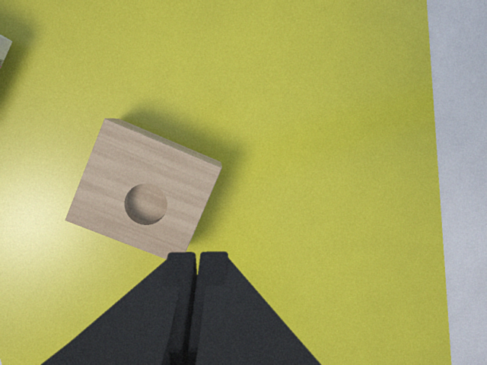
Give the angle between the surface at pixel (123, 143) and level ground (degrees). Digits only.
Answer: 0
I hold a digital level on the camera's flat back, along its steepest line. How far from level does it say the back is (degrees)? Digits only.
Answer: 10
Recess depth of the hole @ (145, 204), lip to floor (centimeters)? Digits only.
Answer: 1.1
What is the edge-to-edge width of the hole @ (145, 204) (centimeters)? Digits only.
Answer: 3.2
